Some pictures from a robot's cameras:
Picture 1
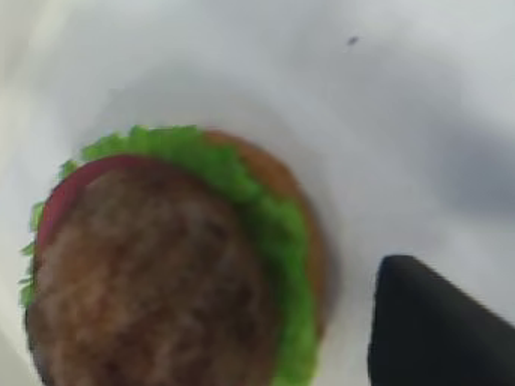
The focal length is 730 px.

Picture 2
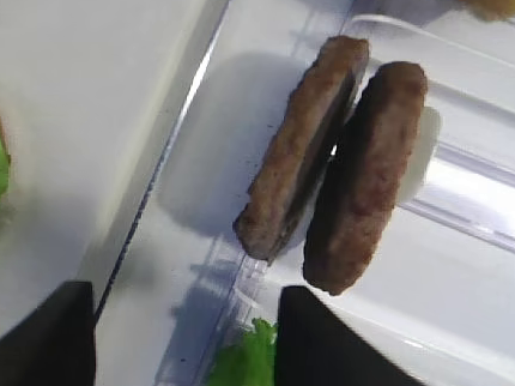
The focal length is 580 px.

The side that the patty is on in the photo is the right.
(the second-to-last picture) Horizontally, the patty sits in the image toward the left.
